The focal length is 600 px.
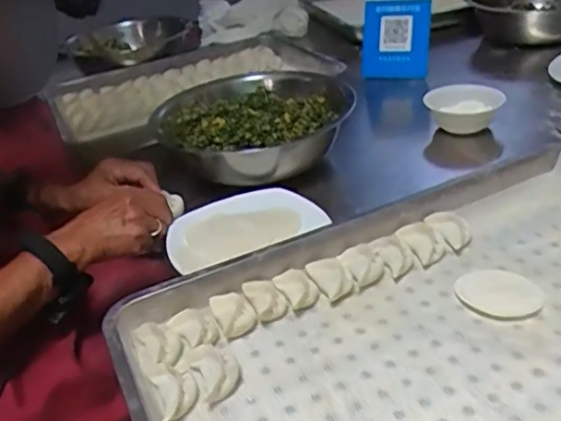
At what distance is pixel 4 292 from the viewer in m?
0.61

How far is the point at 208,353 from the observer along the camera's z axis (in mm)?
524

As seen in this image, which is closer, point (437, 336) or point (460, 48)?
point (437, 336)

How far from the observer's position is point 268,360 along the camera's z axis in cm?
54.0

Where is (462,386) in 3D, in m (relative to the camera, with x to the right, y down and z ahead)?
(0.149, 0.144, 0.490)

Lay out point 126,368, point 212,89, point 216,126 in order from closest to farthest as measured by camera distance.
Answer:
point 126,368 < point 216,126 < point 212,89

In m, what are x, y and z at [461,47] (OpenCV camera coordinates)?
(0.404, -0.363, 1.338)

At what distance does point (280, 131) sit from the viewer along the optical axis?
0.81 m

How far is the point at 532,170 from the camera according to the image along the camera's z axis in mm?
726

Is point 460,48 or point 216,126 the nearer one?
point 216,126

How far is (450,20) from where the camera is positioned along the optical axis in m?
1.31

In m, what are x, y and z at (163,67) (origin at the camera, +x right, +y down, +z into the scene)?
(-0.254, -0.310, 1.305)

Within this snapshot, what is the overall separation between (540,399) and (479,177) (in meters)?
0.31

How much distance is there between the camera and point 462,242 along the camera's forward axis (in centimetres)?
63.4

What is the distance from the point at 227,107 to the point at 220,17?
0.75 meters

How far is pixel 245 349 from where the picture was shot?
55.7 centimetres

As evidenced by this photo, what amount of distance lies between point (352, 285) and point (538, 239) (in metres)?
0.22

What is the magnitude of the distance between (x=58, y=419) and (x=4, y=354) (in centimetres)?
9.5

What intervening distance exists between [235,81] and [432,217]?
0.41 m

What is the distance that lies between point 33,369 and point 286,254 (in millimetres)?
294

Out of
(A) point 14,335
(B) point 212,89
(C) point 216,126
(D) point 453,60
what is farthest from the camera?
(D) point 453,60

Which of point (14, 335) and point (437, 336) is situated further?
point (14, 335)

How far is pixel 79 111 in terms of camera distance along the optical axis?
1.19m
